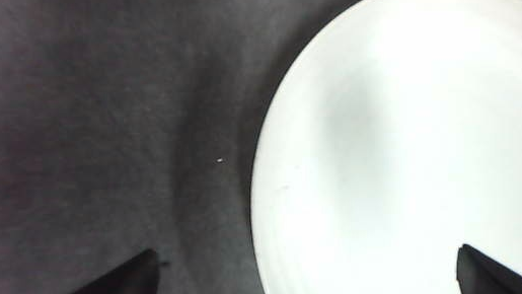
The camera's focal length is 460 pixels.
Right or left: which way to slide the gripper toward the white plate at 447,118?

right

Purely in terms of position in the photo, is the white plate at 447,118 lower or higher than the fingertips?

higher

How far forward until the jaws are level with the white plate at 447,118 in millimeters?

113

